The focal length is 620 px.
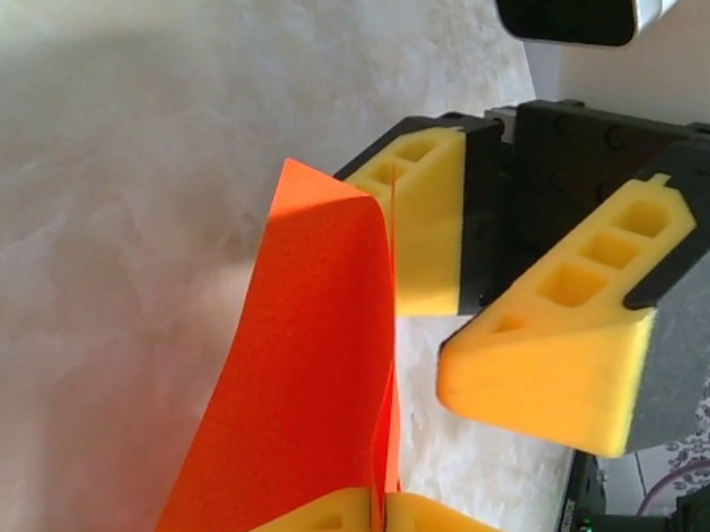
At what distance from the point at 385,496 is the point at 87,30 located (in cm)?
12.9

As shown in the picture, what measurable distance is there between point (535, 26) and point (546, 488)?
13.52 inches

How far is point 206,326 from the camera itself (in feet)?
0.553

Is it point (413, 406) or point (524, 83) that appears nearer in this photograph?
point (413, 406)

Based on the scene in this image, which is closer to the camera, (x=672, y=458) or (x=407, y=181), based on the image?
(x=407, y=181)

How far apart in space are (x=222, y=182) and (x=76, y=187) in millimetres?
48

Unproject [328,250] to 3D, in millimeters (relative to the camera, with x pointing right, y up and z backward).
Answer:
(-5, 3, -118)

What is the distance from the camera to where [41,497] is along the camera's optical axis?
0.402 ft

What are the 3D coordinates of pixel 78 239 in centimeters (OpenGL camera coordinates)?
(-6.1, 0.6, -14.0)

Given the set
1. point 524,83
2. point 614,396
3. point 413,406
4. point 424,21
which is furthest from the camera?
point 524,83

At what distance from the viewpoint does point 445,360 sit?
4.52 inches

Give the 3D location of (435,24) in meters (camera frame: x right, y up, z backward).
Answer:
(0.046, 0.136, -0.357)

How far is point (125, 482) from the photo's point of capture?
5.48 inches

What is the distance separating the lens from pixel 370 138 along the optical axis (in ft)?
0.876

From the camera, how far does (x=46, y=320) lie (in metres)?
0.130

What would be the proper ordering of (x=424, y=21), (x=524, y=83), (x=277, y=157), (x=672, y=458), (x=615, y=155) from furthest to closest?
(x=672, y=458)
(x=524, y=83)
(x=424, y=21)
(x=277, y=157)
(x=615, y=155)

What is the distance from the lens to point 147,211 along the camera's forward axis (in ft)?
0.518

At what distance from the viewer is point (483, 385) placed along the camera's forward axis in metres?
0.115

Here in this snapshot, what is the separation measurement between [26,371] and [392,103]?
0.690ft

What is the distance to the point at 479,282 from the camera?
195mm

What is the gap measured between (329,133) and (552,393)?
0.500 ft

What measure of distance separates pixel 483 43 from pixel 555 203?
286 millimetres

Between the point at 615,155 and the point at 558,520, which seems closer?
the point at 615,155
